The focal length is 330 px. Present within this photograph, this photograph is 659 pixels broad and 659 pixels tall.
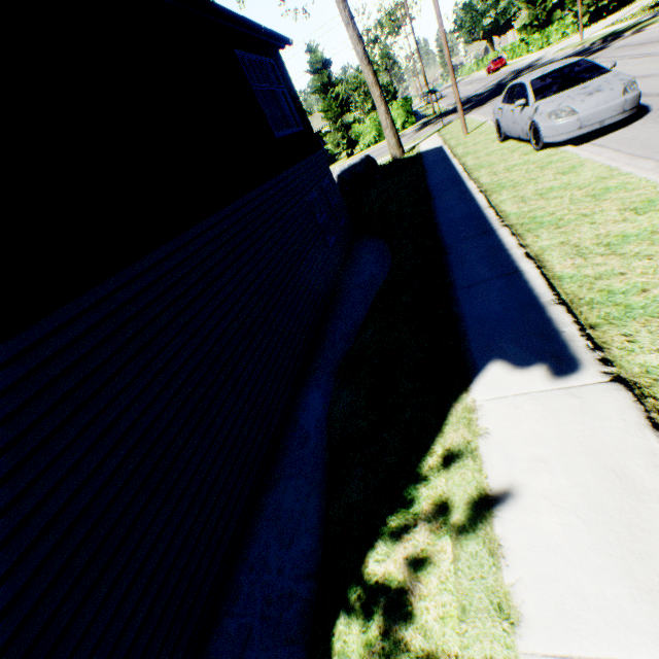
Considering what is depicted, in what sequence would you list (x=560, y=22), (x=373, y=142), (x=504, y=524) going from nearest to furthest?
1. (x=504, y=524)
2. (x=373, y=142)
3. (x=560, y=22)

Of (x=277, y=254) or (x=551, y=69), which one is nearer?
(x=277, y=254)

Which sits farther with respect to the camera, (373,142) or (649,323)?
(373,142)

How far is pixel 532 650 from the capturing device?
1.73 meters

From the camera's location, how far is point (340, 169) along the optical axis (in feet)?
63.2

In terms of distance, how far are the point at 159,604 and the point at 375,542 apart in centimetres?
228

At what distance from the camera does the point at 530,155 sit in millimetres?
8477

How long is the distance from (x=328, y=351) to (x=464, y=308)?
346cm

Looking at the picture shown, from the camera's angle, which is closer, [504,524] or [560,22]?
[504,524]

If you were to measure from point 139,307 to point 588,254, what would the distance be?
5.59m

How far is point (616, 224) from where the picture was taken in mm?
4430

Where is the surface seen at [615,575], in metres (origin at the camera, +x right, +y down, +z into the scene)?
(1.58, 1.36, 1.82)

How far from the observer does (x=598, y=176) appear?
5.82m

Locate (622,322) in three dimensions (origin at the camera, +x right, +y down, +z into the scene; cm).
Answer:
(278, -6, 313)

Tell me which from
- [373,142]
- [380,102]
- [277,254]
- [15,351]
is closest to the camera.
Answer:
[15,351]

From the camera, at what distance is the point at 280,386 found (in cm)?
607

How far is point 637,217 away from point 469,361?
3217 millimetres

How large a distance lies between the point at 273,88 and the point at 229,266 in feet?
24.2

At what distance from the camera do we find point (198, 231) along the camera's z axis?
5.18 meters

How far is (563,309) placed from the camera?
3.62 m

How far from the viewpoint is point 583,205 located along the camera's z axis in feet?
17.2

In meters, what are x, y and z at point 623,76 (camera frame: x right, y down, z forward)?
(6.55, -5.63, 7.34)

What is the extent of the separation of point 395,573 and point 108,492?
8.82ft
